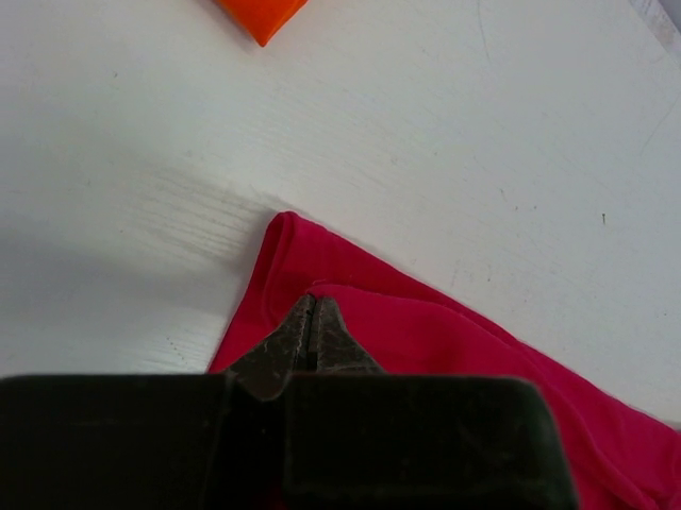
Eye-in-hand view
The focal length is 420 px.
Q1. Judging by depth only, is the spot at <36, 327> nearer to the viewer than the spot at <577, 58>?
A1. Yes.

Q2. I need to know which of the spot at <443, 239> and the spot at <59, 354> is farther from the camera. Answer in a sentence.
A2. Between the spot at <443, 239> and the spot at <59, 354>, the more distant from the lens is the spot at <443, 239>.

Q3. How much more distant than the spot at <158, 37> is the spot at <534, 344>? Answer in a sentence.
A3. The depth gap between the spot at <158, 37> and the farther spot at <534, 344> is 0.139 m.

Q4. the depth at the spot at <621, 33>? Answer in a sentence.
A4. The spot at <621, 33> appears at a camera distance of 0.338 m.

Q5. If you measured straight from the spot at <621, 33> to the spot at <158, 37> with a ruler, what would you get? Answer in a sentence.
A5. The estimated distance from the spot at <158, 37> to the spot at <621, 33> is 0.362 m.

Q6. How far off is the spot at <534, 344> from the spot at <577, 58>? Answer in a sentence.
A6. The direct distance between the spot at <577, 58> and the spot at <534, 344> works out to 0.220 m.

